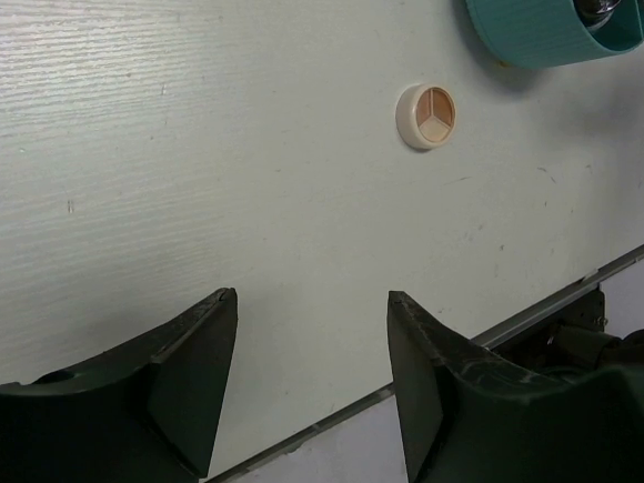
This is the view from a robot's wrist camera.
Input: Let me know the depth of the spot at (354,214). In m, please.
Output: 0.329
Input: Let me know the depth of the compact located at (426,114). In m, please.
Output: 0.334
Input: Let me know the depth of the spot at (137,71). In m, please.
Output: 0.242
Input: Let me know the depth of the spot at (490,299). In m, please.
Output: 0.425
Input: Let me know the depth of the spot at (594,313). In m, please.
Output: 0.516
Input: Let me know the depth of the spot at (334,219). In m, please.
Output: 0.321
